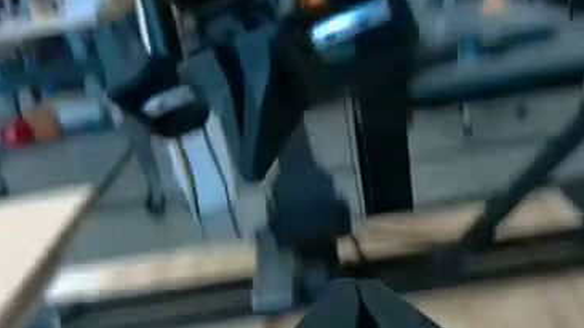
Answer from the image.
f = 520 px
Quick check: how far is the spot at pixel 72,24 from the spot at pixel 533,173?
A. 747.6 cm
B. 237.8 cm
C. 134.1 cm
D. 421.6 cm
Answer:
B.
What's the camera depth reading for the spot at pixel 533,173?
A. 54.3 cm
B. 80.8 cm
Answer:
A.
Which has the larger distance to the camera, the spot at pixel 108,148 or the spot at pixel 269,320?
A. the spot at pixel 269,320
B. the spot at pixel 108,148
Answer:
B.
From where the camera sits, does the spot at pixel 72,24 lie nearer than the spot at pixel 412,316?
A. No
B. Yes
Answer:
A.
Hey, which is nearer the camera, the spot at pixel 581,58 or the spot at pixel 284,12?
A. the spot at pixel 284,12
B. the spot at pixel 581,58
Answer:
A.
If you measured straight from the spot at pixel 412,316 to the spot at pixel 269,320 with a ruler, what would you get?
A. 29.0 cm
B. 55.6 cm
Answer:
B.
